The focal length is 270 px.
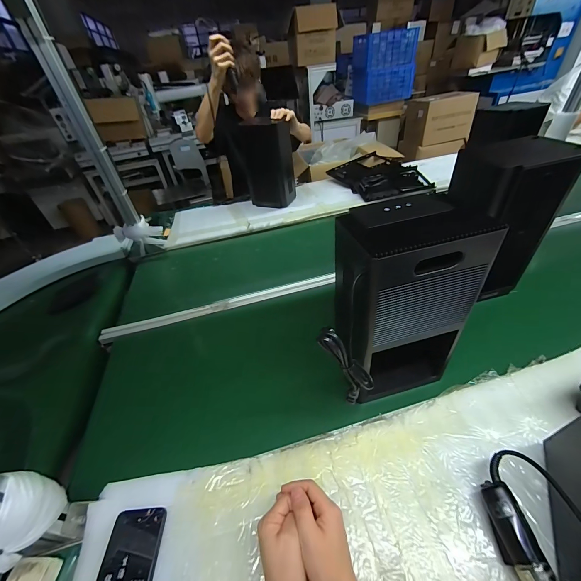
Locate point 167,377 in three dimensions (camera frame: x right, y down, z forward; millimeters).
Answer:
(-297, 211, 651)

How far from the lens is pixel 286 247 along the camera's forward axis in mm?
1082

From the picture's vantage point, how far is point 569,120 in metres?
1.241

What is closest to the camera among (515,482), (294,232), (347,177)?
(515,482)

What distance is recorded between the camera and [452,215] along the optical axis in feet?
2.054

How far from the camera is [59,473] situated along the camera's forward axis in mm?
535

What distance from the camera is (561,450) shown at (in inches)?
15.79

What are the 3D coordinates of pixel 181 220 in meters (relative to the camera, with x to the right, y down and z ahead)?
(-0.518, -0.332, 1.278)

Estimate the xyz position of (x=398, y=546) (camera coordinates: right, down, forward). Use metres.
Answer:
(0.149, 0.353, 0.371)

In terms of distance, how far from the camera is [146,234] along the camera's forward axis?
40.68 inches

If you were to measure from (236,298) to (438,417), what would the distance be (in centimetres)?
58.3

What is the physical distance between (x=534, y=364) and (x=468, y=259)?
0.392 m

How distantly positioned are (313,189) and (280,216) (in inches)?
14.51

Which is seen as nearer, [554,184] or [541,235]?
[554,184]

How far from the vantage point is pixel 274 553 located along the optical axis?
318mm

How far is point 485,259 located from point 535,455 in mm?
341

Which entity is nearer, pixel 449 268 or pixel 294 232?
pixel 449 268

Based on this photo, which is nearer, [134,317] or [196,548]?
[196,548]

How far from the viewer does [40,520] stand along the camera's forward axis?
34.7cm

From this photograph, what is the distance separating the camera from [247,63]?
1216 mm

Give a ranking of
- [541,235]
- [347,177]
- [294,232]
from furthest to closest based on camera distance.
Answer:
[347,177], [294,232], [541,235]

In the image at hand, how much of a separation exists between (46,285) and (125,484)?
94.8 cm

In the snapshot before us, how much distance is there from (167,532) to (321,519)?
0.809 ft
